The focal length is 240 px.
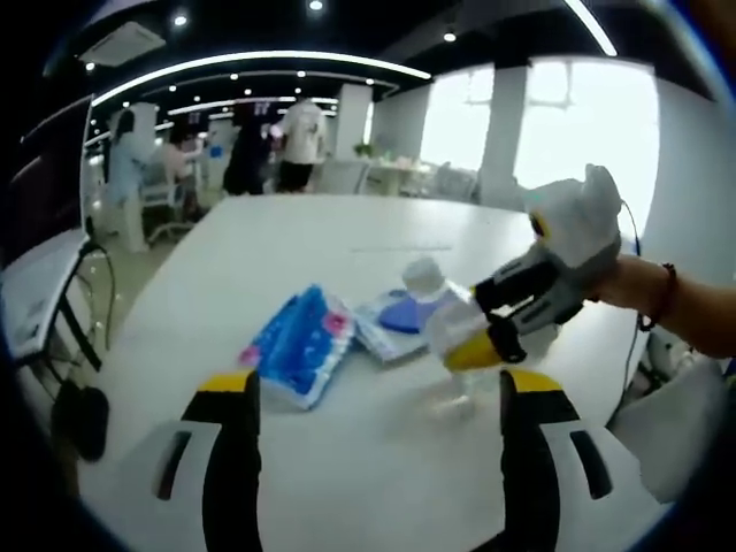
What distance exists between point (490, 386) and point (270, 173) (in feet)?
8.63

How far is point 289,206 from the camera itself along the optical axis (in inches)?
33.40

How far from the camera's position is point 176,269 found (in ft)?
1.26

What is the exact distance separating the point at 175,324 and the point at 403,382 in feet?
1.09

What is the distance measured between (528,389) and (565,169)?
2.77m

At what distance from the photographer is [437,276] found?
19.8 centimetres

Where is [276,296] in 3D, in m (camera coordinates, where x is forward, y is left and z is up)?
(0.370, 0.163, -0.043)

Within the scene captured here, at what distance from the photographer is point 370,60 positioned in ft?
9.51

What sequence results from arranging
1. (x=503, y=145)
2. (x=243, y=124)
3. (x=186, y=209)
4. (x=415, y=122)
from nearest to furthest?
(x=243, y=124)
(x=186, y=209)
(x=503, y=145)
(x=415, y=122)

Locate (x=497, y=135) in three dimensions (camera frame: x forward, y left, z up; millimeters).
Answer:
(2542, -1568, 1753)

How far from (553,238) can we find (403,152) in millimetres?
5295

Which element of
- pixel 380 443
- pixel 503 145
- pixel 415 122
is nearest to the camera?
pixel 380 443

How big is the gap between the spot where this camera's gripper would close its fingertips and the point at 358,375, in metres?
0.15

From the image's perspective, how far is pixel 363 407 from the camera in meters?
0.22

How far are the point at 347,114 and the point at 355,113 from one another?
0.20 metres

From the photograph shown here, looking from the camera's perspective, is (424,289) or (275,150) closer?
(424,289)

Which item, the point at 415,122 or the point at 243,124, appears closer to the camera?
the point at 243,124

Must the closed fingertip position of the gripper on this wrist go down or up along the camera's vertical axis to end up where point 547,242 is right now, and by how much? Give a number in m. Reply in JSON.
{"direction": "up", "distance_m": 0.071}

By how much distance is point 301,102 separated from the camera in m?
2.09

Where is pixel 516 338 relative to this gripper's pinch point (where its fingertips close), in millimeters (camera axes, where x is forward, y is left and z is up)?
(34, -109, -2)

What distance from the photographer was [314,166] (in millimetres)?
2343

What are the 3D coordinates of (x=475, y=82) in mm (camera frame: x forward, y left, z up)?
(2652, -1492, 2840)

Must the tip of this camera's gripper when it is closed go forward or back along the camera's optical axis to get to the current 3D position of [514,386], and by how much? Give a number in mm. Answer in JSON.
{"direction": "back", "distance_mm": 43}

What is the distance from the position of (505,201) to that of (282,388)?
5.773 ft

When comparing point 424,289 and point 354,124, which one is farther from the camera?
point 354,124

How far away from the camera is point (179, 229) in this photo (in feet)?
7.04

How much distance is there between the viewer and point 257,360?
0.21m
